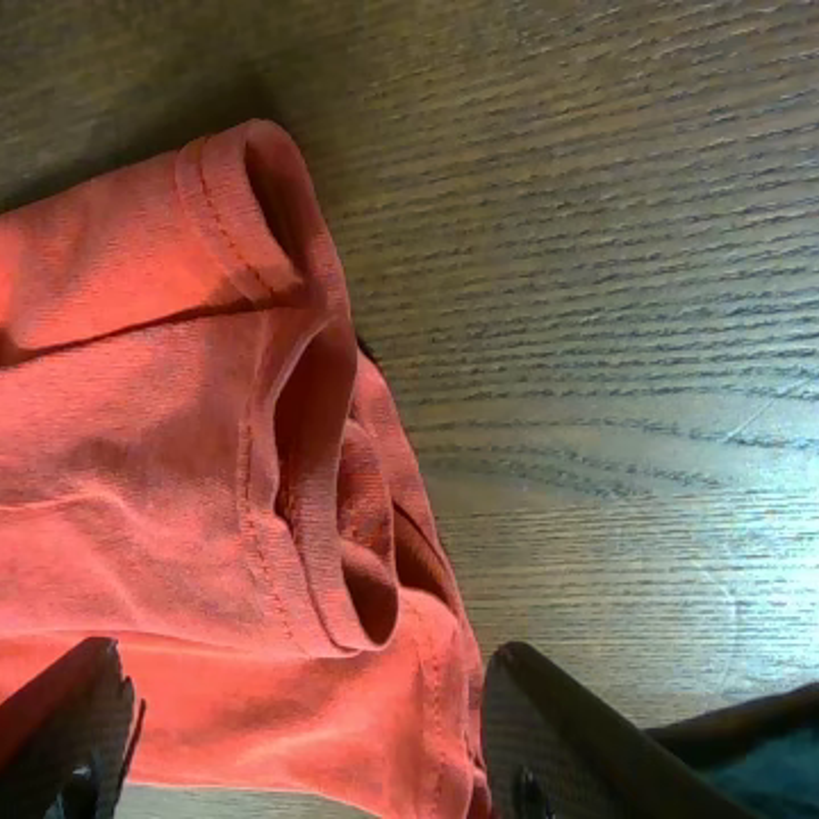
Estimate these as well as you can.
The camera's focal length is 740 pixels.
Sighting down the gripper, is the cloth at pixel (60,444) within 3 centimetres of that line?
No
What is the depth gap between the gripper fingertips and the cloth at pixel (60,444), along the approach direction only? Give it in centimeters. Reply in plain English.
The cloth at pixel (60,444) is 7.3 centimetres ahead.
